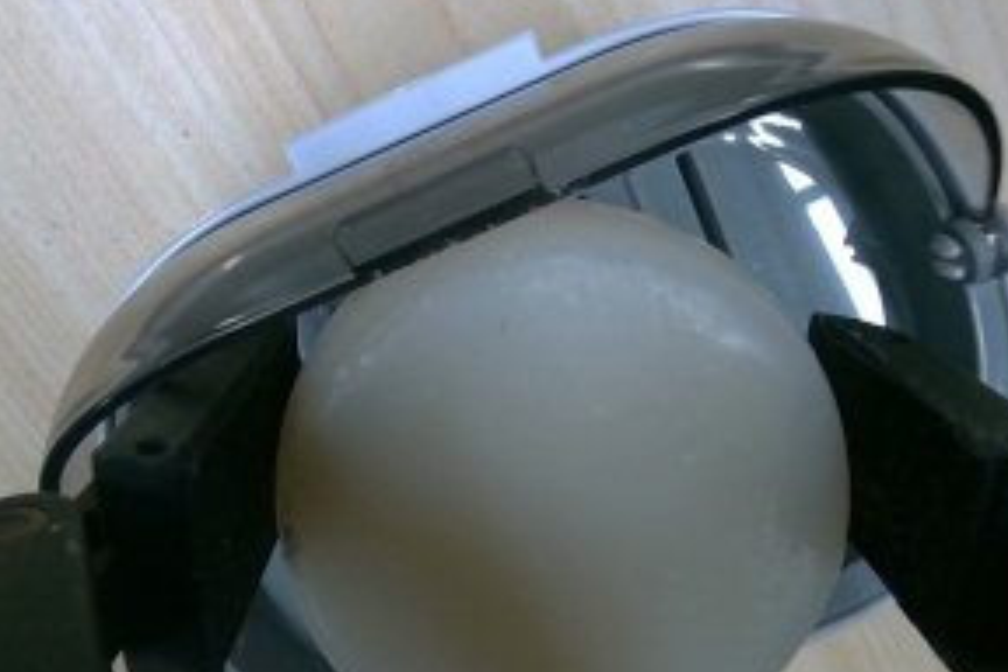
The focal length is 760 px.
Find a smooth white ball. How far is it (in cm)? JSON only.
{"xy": [565, 456], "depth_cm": 7.7}
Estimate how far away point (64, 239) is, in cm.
13.8
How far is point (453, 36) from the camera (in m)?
0.130
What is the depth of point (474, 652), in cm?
8.1
